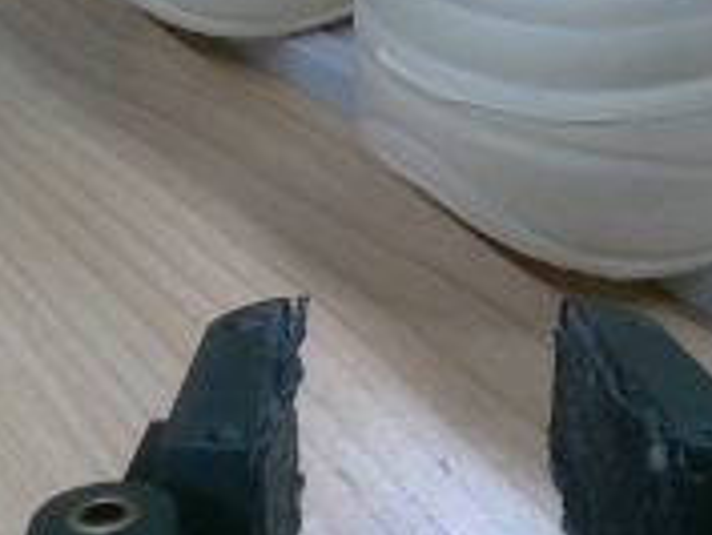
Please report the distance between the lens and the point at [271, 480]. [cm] That's 7.6 cm.
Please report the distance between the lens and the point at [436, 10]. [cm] That's 13.4 cm.
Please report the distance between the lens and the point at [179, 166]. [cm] That's 21.1 cm.
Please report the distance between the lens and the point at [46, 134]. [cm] That's 22.5 cm.
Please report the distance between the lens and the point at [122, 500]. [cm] That's 7.1 cm.
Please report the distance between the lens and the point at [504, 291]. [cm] That's 17.7 cm.
